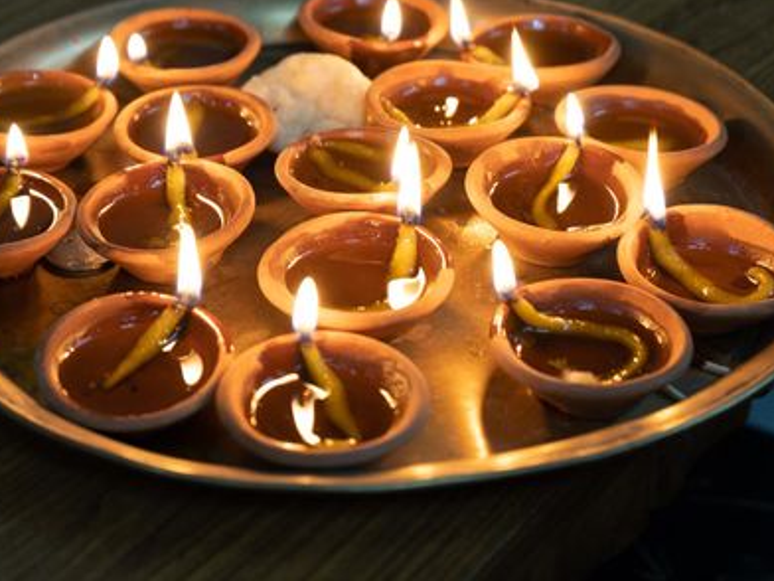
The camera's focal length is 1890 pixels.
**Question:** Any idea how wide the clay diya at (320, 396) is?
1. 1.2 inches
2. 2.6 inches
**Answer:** 2

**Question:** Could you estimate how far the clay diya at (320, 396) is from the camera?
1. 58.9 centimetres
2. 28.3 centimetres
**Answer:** 1

